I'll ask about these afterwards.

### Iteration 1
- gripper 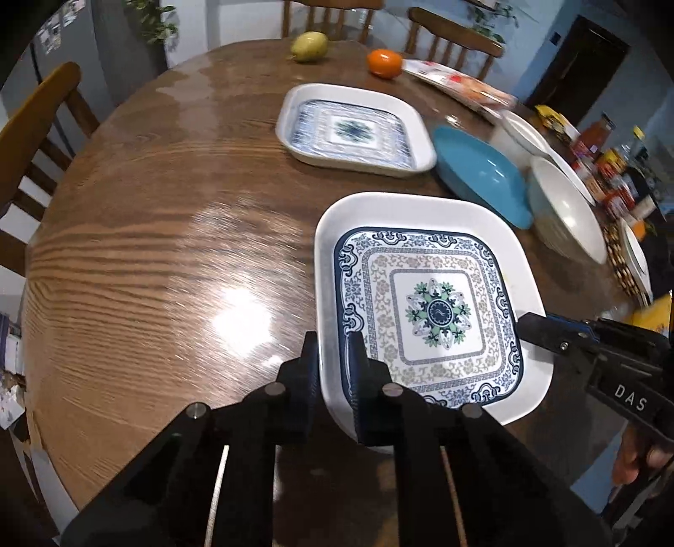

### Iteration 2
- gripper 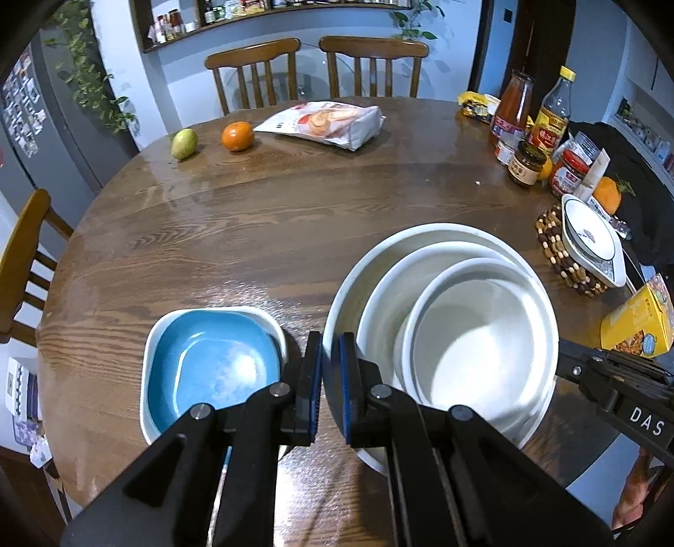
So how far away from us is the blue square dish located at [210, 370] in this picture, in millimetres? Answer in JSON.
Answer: {"result_mm": 207}
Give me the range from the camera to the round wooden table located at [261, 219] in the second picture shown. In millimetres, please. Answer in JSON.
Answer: {"result_mm": 318}
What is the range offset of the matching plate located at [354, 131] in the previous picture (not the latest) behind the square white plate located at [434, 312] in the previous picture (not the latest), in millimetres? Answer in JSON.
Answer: {"result_mm": 100}
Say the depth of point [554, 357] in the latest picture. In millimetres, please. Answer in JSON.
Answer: {"result_mm": 101}
